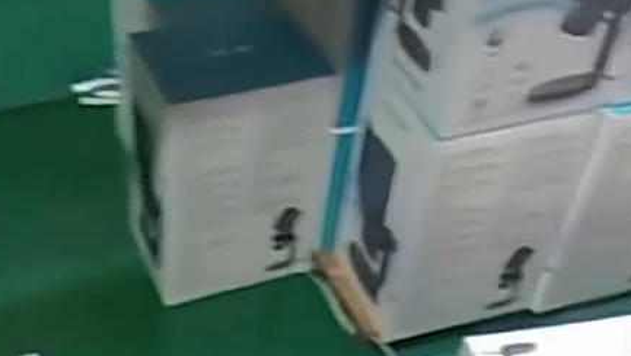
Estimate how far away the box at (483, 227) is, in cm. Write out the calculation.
Opposite edges: (341, 213), (568, 211)
Real size: about 19.7 cm
Apparent size = sqrt((568 - 341)^2 + (213 - 211)^2) = 227 px
Focal length: about 950 px
Distance from the camera = focal length * real size / apparent size = 950 * 19.7 / 227 = 82.4 cm
